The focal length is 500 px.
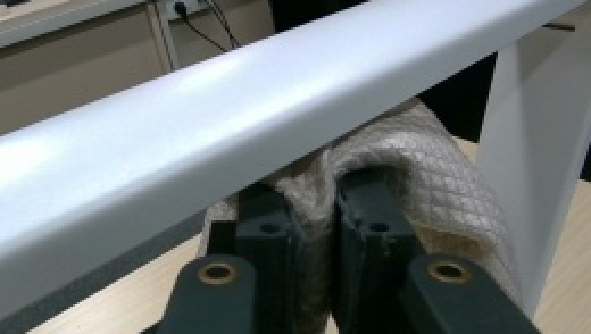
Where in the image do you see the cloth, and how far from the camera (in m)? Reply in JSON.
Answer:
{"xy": [417, 185], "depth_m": 0.100}

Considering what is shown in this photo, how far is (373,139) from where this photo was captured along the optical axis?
0.10m

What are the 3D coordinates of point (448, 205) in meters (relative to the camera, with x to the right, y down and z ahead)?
(0.030, 0.008, 0.101)

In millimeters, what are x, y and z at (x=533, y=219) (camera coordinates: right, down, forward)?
(92, 20, 197)

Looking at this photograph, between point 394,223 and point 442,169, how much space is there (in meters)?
0.03

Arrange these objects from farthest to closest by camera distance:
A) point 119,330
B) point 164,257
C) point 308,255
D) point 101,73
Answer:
point 101,73, point 164,257, point 119,330, point 308,255

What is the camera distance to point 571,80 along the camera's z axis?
17.1cm

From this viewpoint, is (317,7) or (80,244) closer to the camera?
(80,244)

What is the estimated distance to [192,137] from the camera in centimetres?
7.2

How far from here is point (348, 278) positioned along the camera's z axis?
0.275 feet

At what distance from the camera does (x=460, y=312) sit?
63mm

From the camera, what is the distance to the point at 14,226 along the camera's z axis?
5.9 centimetres

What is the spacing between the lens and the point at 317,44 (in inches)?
3.72

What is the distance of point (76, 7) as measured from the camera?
53.91 inches

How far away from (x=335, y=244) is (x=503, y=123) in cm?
12.8

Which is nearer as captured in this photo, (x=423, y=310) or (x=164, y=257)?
(x=423, y=310)

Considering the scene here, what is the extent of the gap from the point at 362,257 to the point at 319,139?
2.1 centimetres

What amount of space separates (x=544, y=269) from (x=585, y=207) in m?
0.35
